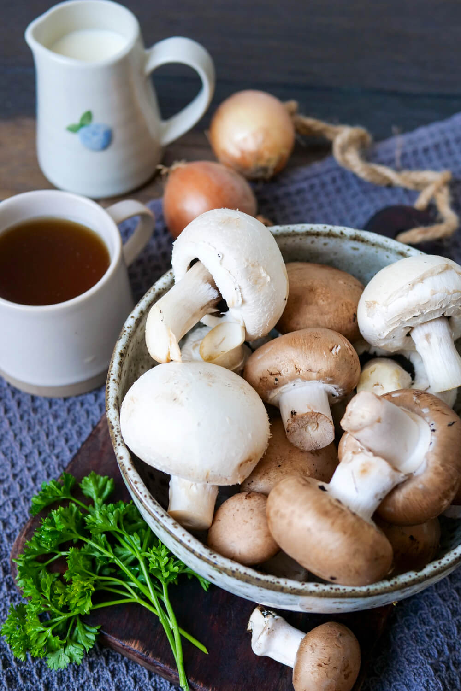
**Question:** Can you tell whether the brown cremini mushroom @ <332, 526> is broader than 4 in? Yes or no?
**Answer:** No

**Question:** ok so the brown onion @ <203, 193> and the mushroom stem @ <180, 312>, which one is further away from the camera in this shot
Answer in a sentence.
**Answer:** The brown onion, it's more distant.

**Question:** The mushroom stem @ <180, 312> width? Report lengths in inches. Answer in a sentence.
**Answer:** It's about 0.7 in across.

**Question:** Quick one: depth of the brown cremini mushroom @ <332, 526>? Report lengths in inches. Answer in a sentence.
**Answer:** I'd say 14.2 in.

